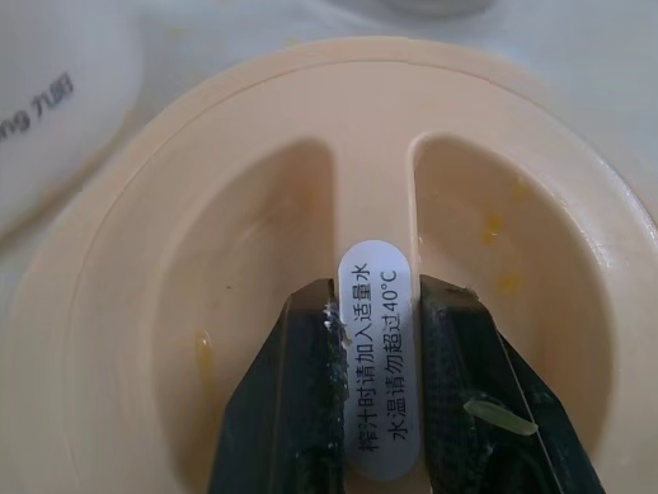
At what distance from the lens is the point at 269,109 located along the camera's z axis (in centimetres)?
11.5

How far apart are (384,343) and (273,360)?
2.1 cm

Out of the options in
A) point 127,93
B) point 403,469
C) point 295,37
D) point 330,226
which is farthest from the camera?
point 295,37

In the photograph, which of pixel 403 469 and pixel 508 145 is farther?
pixel 508 145

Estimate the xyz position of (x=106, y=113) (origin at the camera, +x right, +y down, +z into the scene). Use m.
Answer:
(-0.059, -0.036, 0.132)

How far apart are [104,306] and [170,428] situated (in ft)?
0.092

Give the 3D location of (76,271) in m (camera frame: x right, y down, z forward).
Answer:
(-0.053, 0.005, 0.104)

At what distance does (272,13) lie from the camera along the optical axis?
17.9 cm

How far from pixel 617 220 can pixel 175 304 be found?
9.6 centimetres

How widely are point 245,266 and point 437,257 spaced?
47mm

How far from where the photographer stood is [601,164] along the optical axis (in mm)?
113

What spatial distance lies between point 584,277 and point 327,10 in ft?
0.438

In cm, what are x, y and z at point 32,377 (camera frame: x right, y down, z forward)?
(-5.8, 2.5, 9.6)

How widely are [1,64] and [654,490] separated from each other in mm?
146

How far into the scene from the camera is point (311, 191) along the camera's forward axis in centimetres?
11.5

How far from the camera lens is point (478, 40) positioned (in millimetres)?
186

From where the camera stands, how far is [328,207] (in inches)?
4.16

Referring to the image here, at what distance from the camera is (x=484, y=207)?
0.120 m

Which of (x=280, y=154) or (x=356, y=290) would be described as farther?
(x=280, y=154)

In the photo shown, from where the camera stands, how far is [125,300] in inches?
4.00

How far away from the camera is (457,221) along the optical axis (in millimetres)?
124

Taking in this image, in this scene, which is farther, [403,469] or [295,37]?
[295,37]

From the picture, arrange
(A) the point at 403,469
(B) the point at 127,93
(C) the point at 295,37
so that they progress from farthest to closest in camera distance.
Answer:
(C) the point at 295,37 > (B) the point at 127,93 > (A) the point at 403,469
